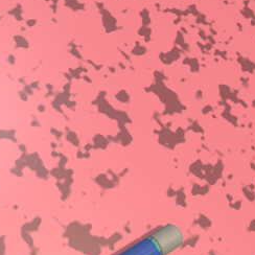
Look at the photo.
> I want to know how far the point at (94, 204) is from the point at (228, 47). (in centimetres) Tell me briefly.
Around 10.8 cm.
> Given the point at (164, 193) and the point at (228, 47), return the one farther from the camera. Tell me briefly.
Farther: the point at (228, 47)
> depth of the point at (17, 229)
(in centimetres) Tell me briefly.
Looks like 17.1 cm.
> What's the depth to the point at (94, 204), in centimetres? Tell me briefly.
The depth is 18.6 cm.
